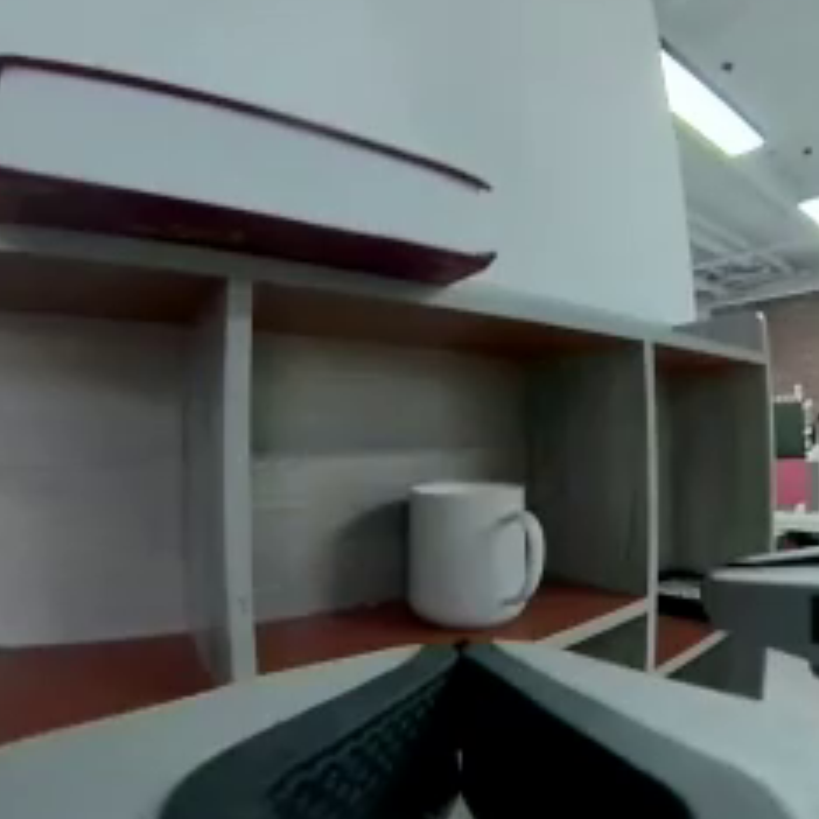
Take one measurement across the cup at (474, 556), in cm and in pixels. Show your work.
True span: about 9.2 cm
Edges: (407, 556), (544, 556)
Apparent span = 544 - 407 = 137 px
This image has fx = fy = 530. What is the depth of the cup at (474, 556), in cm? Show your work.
Distance from the camera = focal length * true span / apparent span = 530 * 9.2 / 137 = 35.6 cm
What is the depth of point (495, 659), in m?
0.097
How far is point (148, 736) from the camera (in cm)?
6.6
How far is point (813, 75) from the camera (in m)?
2.185
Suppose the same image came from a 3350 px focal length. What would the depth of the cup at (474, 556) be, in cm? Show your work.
Distance from the camera = focal length * true span / apparent span = 3350 * 9.2 / 137 = 225.0 cm
